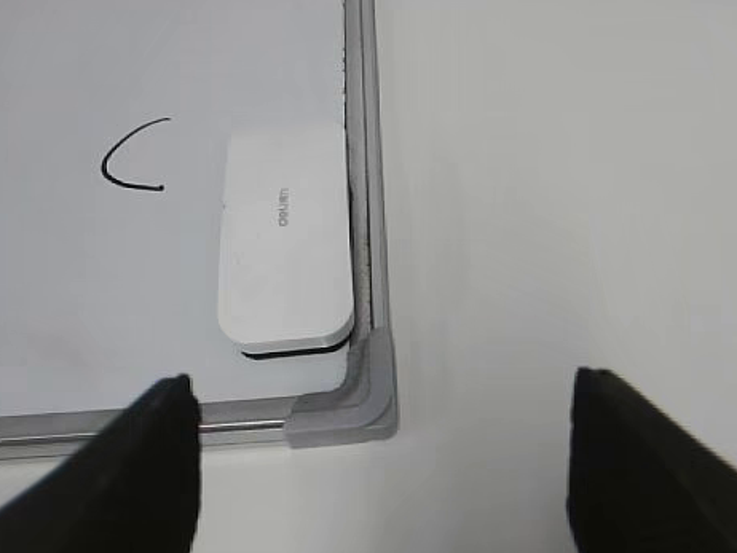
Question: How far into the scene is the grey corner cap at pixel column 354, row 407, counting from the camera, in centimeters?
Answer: About 34.0cm.

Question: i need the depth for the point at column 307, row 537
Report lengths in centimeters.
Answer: 32.8cm from the camera.

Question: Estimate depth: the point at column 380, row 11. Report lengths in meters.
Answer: The camera is 0.518m from the point at column 380, row 11.

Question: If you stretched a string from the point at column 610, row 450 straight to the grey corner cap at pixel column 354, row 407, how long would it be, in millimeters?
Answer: Around 244mm, point to point.

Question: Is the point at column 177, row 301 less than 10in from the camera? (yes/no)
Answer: No.

